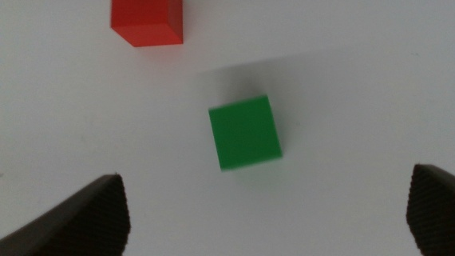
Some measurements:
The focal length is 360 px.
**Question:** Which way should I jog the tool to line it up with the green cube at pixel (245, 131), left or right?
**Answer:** left

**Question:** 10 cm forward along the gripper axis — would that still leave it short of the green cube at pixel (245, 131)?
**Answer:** yep

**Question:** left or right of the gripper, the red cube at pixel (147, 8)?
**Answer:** left

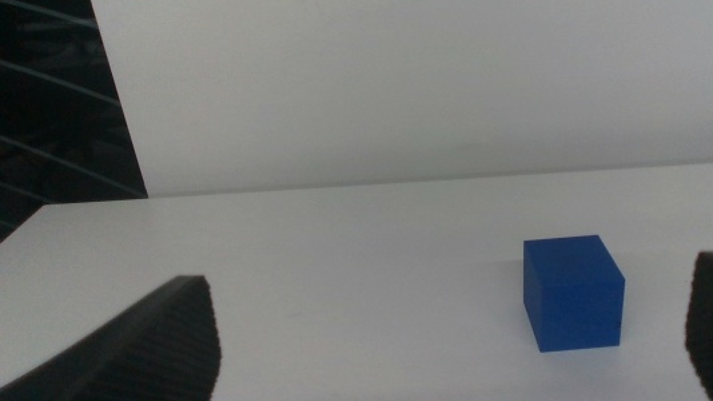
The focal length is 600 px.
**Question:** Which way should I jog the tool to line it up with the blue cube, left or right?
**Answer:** right

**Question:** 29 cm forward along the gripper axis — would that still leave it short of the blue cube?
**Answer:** nope

